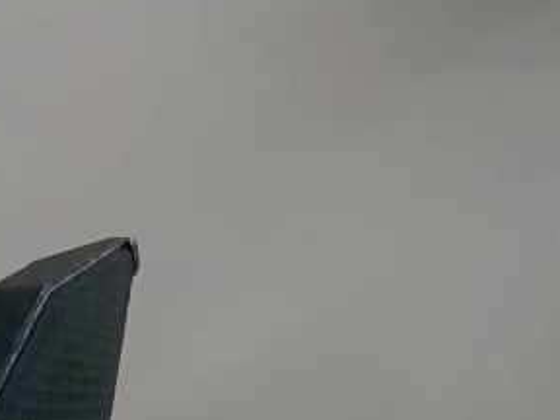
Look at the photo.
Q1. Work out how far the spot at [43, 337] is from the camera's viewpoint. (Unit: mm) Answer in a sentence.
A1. The camera sees the spot at [43, 337] at a depth of 71 mm.

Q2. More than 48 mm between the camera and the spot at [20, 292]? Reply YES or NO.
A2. YES

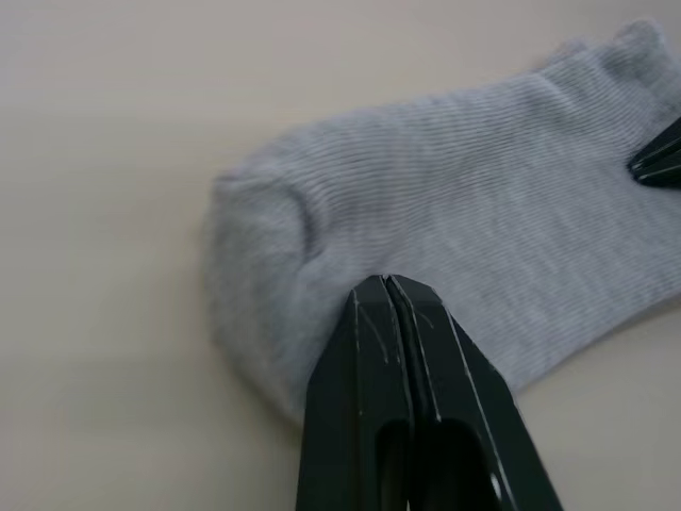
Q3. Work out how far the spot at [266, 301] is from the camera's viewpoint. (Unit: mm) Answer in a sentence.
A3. The camera sees the spot at [266, 301] at a depth of 76 mm.

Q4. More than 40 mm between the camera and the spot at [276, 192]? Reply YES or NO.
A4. YES

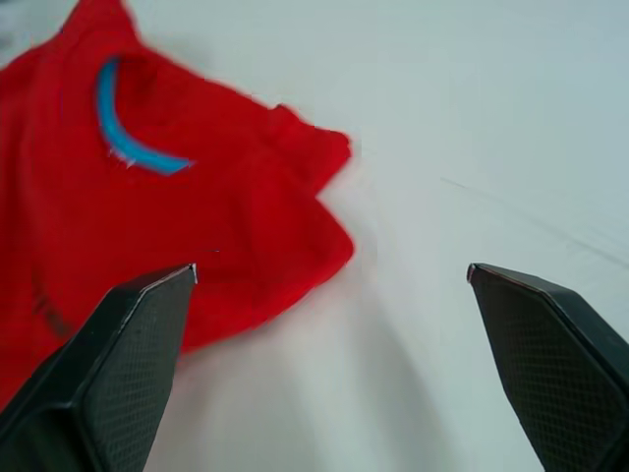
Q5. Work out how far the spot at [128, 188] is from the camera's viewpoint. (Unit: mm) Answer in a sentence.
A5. The camera sees the spot at [128, 188] at a depth of 186 mm.

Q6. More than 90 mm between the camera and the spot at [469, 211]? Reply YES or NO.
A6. YES

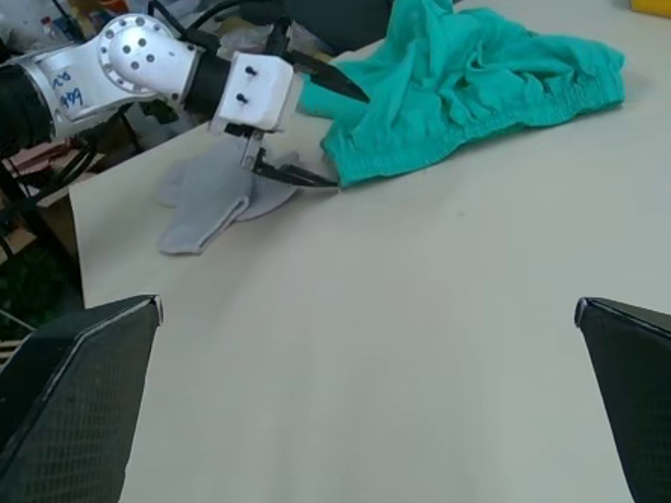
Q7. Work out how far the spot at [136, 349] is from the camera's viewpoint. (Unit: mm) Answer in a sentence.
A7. The camera sees the spot at [136, 349] at a depth of 90 mm.

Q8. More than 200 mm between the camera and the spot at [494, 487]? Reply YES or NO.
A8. YES

